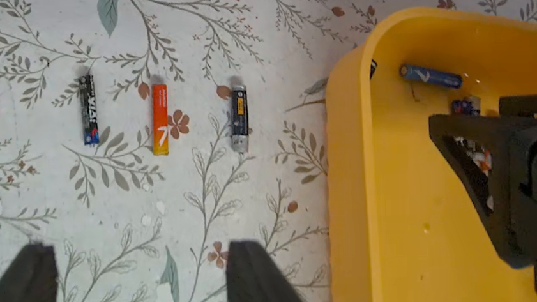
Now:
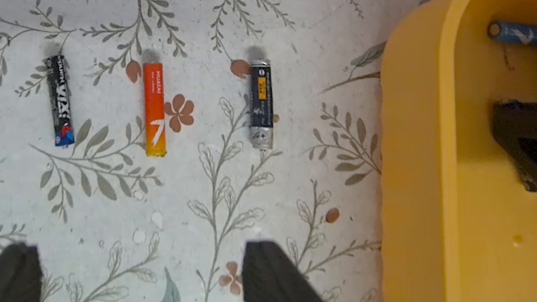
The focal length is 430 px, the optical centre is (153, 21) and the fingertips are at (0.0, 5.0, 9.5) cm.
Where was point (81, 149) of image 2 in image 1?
[102, 150]
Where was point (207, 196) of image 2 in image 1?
[199, 189]
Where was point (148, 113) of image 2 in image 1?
[155, 123]
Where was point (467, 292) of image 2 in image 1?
[391, 266]
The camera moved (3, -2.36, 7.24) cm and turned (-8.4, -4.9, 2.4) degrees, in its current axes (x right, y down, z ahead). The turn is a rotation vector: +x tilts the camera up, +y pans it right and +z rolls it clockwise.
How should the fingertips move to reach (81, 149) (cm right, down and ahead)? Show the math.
In image 1: (102, 150)
Lens distortion: small
Without the rotation = (102, 150) rotated by (8.4, 4.9, -2.4) degrees = (144, 84)
Disparity in y = 84 - 149 = -65 px
Pixels from centre = 84 - 21 = 63 px
Depth = (focal length × move down - pixels from centre × move ahead) / disparity = (430 × (-2.36) - 63 × 7.24) / (-65) = (-1014.8 - 456.12) / (-65) = -1470.92 / (-65) = 22.6 cm
Right of the camera ≈ -3.8 cm
Down from the camera ≈ 6.3 cm
From the fingertips = (right, down, depth) - fingertips = (-3.8, 6.3, 22.6) - (0.0, 5.0, 9.5) = (-3.8, 1.3, 13.1) cm
Would the fingertips close on that exact spot? no
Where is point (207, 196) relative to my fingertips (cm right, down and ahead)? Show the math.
In image 1: (199, 189)
Lens distortion: small
Without the rotation = (199, 189) rotated by (8.4, 4.9, -2.4) degrees = (239, 119)
Disparity in y = 119 - 196 = -77 px
Pixels from centre = 119 - 21 = 98 px
Depth = (focal length × move down - pixels from centre × move ahead) / disparity = (430 × (-2.36) - 98 × 7.24) / (-77) = (-1014.8 - 709.52) / (-77) = -1724.32 / (-77) = 22.4 cm
Right of the camera ≈ 2.8 cm
Down from the camera ≈ 8.5 cm
From the fingertips = (right, down, depth) - fingertips = (2.8, 8.5, 22.4) - (0.0, 5.0, 9.5) = (2.8, 3.5, 12.9) cm
Would the fingertips close on that exact spot? no
